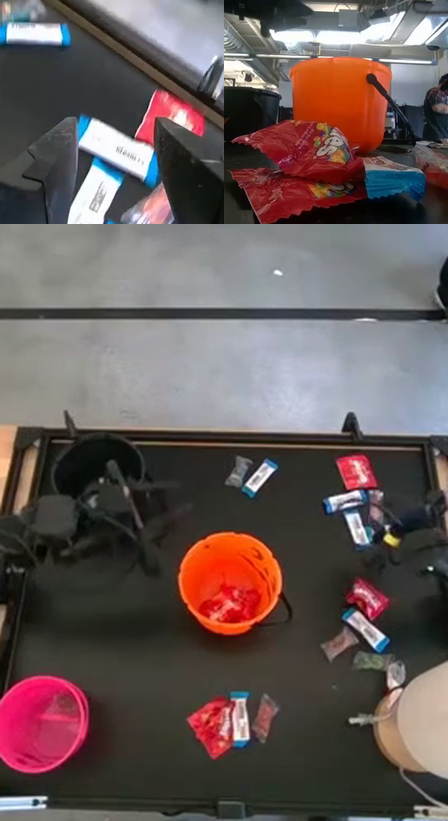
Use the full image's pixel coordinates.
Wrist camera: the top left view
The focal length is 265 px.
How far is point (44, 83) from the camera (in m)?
0.315
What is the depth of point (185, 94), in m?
0.350
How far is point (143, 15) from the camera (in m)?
2.114
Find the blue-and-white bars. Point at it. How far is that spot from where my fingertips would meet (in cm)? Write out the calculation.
Where the fingertips would meet: pixel (116, 129), depth ~ 10.9 cm
Blue-and-white bars: pixel (113, 149), depth ~ 26.9 cm
Ahead = object depth - fingertip depth = 26.9 - 10.9 = 16.0 cm
Right of the fingertips ~ 1.3 cm
Down from the fingertips ~ 4.7 cm
Straight-line distance = sqrt(ahead**2 + right**2 + down**2) = sqrt(16.0**2 + 1.3**2 + 4.7**2) = 16.7 cm
